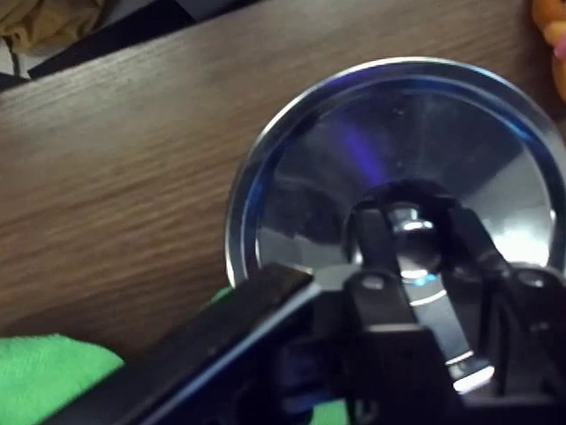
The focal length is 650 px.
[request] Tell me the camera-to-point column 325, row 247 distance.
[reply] 19.3cm
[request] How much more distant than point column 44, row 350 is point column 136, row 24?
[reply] 63.0cm
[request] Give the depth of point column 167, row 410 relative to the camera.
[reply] 9.6cm
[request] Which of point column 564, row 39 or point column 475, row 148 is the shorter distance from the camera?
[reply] point column 475, row 148
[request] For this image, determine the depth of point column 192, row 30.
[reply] 30.7cm
